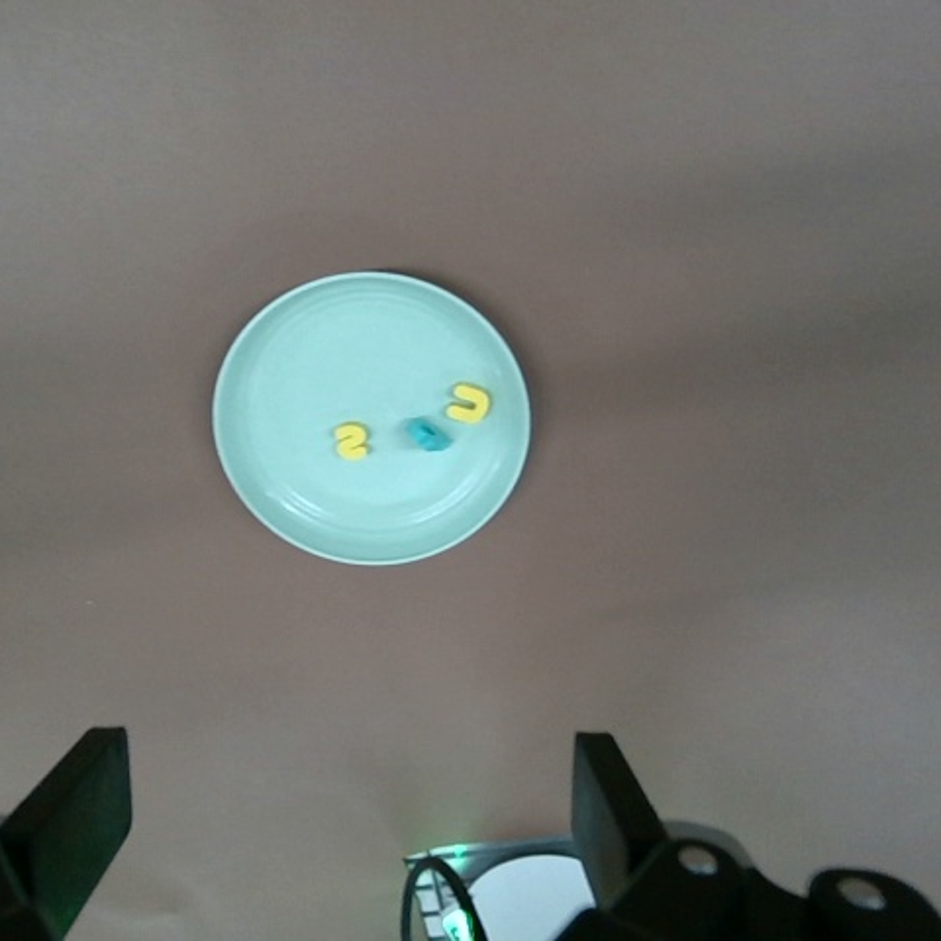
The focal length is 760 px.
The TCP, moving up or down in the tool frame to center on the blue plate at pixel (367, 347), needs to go 4.0 inches up.
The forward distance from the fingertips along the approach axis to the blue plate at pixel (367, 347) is 12.9 inches.
